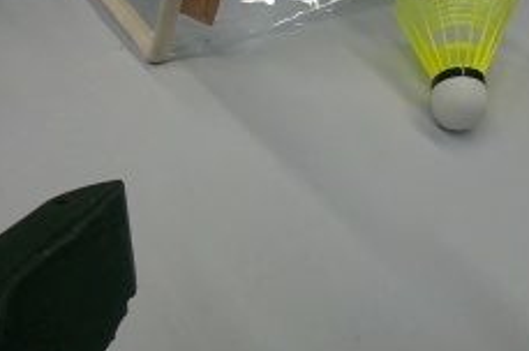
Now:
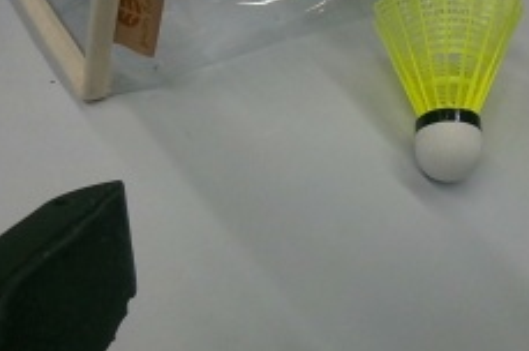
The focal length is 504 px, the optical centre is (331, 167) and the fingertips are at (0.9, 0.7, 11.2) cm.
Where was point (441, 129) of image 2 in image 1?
[453, 83]
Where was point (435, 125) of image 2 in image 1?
[448, 81]
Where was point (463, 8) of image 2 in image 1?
out of view
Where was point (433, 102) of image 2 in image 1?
[445, 64]
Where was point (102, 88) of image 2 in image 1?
[166, 52]
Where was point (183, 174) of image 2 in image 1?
[238, 119]
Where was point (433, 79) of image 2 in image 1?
[445, 46]
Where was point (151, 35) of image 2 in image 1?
[212, 6]
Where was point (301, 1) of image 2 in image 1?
out of view
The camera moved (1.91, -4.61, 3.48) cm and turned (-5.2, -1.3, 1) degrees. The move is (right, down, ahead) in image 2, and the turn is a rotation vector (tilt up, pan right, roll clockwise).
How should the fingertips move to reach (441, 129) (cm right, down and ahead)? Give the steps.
Match in image 1: (453, 83)
Lens distortion: small
Without the rotation = (453, 83) rotated by (5.2, 1.3, -1) degrees = (466, 32)
Disparity in y = 32 - 129 = -97 px
Pixels from centre = 32 - 167 = -135 px
Depth = (focal length · move down - pixels from centre · move ahead) / disparity = (504 · (-4.61) - (-135) · 3.48) / (-97) = (-2323.44 - (-469.8)) / (-97) = -1853.64 / (-97) = 19.1 cm
Right of the camera = (x - centre x) · depth / focal length = (441 - 331) · 19.1 / 504 = 4.2 cm
Down from the camera = (y - centre y) · depth / focal length = (129 - 167) · 19.1 / 504 = -1.4 cm
From the fingertips = (right, down, depth) - fingertips = (4.2, -1.4, 19.1) - (0.9, 0.7, 11.2) = (3.3, -2.1, 7.9) cm
Would closing now pinch that exact spot? no
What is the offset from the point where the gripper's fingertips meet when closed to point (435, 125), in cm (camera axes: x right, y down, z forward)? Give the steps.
Match in image 1: (448, 81)
Lens distortion: small
Without the rotation = (448, 81) rotated by (5.2, 1.3, -1) degrees = (461, 30)
Disparity in y = 30 - 125 = -95 px
Pixels from centre = 30 - 167 = -137 px
Depth = (focal length · move down - pixels from centre · move ahead) / disparity = (504 · (-4.61) - (-137) · 3.48) / (-95) = (-2323.44 - (-476.76)) / (-95) = -1846.68 / (-95) = 19.4 cm
Right of the camera = (x - centre x) · depth / focal length = (435 - 331) · 19.4 / 504 = 4.0 cm
Down from the camera = (y - centre y) · depth / focal length = (125 - 167) · 19.4 / 504 = -1.6 cm
From the fingertips = (right, down, depth) - fingertips = (4.0, -1.6, 19.4) - (0.9, 0.7, 11.2) = (3.1, -2.3, 8.2) cm
Would closing now pinch that exact spot? no
